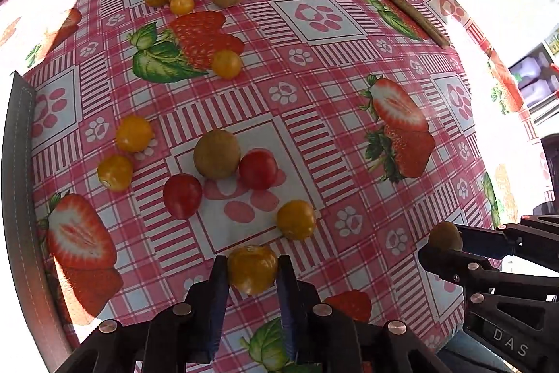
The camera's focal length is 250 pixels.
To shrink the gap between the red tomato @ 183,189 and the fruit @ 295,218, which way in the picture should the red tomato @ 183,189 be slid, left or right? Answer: Right
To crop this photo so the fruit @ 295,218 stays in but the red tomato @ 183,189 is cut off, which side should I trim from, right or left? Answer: Left
